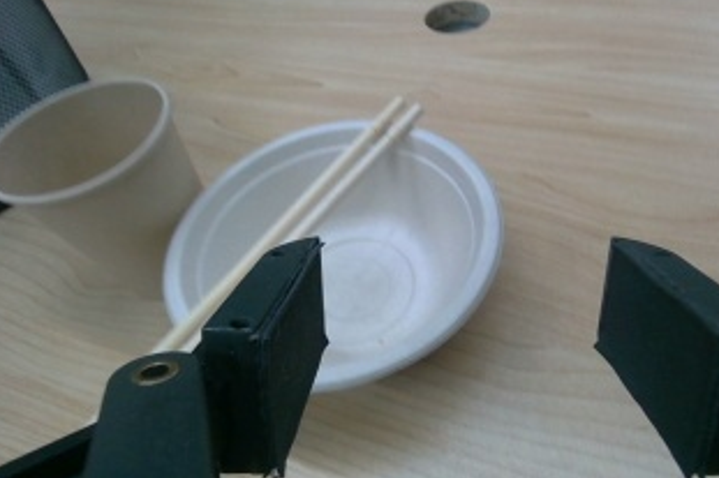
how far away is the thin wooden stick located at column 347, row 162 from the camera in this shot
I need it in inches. 9 in
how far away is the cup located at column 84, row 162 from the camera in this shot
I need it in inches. 9 in
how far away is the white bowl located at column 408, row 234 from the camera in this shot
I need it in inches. 10 in
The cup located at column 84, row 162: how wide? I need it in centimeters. 8 cm
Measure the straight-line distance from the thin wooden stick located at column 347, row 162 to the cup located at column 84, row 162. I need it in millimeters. 125 mm
